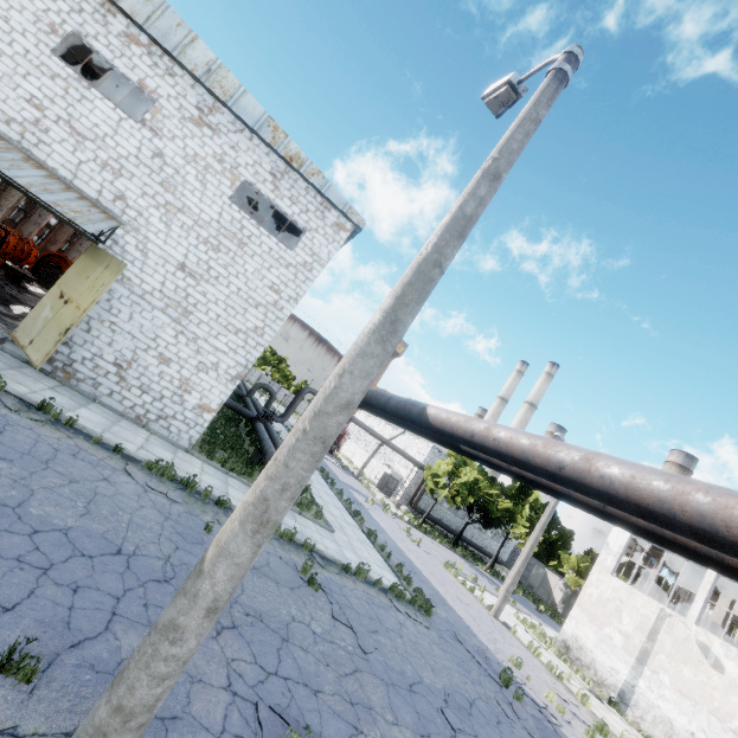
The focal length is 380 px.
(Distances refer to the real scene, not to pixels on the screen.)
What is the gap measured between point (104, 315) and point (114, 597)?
34.5 ft

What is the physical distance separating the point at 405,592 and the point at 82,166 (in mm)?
18150

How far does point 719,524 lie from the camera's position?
3272mm

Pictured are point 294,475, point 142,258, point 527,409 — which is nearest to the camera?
point 294,475

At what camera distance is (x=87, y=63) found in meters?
16.4

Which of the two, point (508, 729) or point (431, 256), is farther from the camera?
point (508, 729)

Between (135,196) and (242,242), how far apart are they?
365 cm

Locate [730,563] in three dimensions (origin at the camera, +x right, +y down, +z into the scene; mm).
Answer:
(3741, 2011, 3868)

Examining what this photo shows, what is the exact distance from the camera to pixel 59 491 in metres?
7.06

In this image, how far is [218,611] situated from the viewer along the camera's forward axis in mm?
3232

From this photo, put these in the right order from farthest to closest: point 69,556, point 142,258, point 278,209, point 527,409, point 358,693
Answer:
point 527,409 > point 278,209 > point 142,258 > point 358,693 > point 69,556

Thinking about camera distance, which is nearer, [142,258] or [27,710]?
[27,710]

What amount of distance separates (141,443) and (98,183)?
8.78 metres

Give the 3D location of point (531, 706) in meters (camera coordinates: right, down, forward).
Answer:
(5.05, 10.49, 11.67)

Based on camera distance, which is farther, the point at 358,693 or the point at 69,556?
the point at 358,693

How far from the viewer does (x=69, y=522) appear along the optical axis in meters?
6.41

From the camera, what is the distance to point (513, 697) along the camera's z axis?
11377 millimetres

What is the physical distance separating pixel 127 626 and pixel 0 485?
331cm

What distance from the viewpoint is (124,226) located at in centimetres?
1308

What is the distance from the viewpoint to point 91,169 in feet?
41.6

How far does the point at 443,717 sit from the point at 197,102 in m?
19.4

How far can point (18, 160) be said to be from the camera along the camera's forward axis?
11.5 meters

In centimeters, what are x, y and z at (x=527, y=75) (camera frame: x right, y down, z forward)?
(246, -454, 585)
